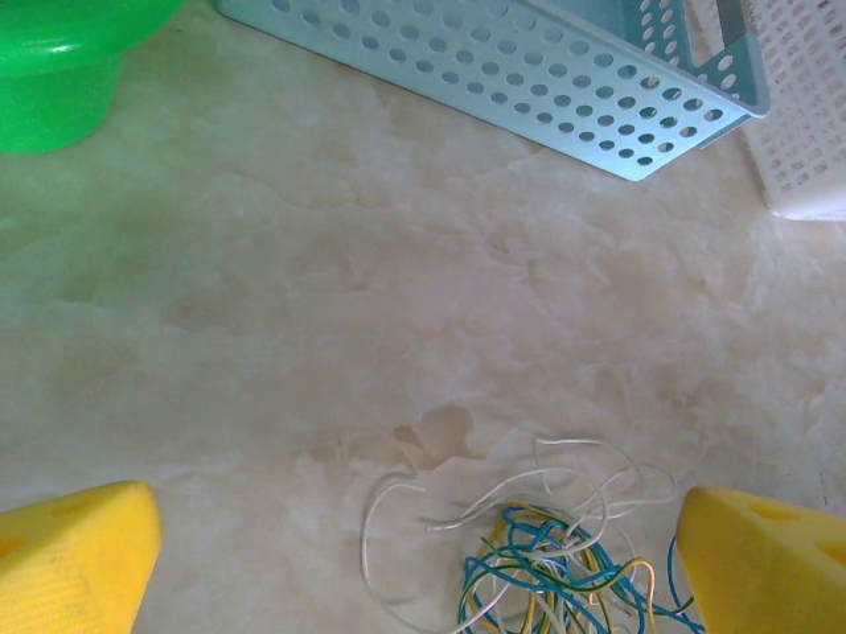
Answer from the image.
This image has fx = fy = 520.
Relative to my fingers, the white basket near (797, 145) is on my right.
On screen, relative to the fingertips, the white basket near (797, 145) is higher.
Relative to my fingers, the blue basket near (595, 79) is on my right.
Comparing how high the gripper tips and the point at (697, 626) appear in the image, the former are higher.
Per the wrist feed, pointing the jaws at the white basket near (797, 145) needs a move up.
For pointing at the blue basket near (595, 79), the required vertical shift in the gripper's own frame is up.
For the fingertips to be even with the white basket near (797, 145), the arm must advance 313 millimeters.
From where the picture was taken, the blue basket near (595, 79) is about 260 millimeters away.
